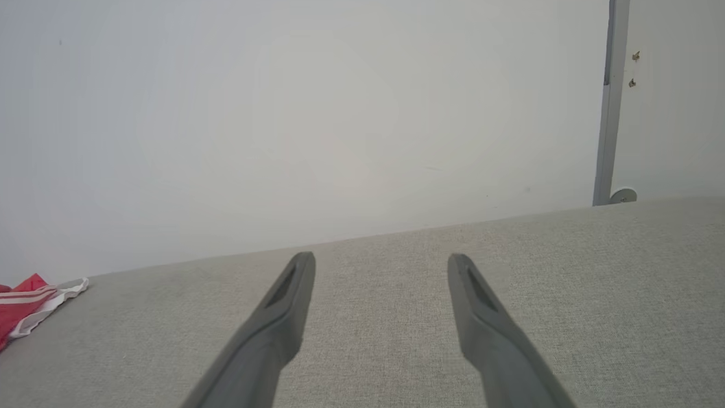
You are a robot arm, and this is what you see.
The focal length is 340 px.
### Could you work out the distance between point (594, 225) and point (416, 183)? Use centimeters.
It comes to 27.3 centimeters.

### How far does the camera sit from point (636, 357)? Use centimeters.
It's 20.9 centimeters away.

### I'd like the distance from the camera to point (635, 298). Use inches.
Its depth is about 9.8 inches.

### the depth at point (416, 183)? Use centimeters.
Depth: 56.4 centimeters.

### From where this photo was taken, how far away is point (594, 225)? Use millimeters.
The camera is 346 millimeters from point (594, 225).

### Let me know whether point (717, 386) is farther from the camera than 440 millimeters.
nope

